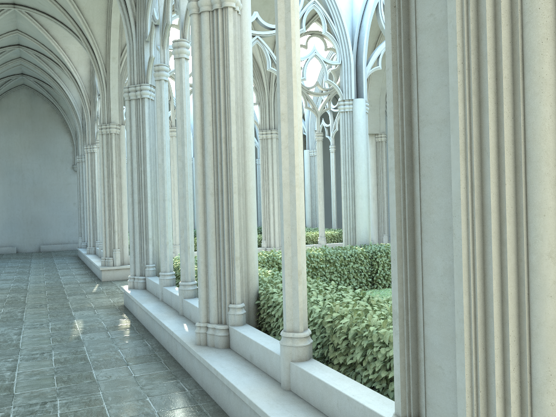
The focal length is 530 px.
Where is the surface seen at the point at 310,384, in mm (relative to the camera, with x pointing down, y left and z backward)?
(1257, -230, -3815)

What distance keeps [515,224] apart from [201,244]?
3941 millimetres

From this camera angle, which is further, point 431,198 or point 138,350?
point 138,350

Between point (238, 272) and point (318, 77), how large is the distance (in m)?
16.6

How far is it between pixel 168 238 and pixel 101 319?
6.12ft

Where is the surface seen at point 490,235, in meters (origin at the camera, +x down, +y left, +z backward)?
(0.10, -0.80, -2.03)

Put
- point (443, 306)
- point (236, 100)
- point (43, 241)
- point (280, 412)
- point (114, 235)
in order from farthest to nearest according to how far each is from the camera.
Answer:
1. point (43, 241)
2. point (114, 235)
3. point (236, 100)
4. point (280, 412)
5. point (443, 306)

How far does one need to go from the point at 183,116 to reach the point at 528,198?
18.8 feet

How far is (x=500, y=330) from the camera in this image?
6.68 ft

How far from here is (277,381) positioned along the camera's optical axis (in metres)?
4.34

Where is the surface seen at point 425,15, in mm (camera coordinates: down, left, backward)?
(-840, -642, -2340)

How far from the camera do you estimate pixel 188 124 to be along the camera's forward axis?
724cm

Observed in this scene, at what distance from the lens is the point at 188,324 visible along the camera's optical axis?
6.62m

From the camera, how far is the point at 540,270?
1.98 m

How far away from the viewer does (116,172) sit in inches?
547

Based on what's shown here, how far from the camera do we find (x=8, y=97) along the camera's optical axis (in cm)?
2440

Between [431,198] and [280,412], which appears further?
[280,412]

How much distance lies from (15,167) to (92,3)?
14083 mm

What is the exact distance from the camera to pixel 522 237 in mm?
2011

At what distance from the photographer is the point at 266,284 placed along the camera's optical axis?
611 cm

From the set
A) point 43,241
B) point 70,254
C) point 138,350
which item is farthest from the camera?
point 43,241

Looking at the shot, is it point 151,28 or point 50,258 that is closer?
point 151,28

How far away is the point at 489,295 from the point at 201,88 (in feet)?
13.8
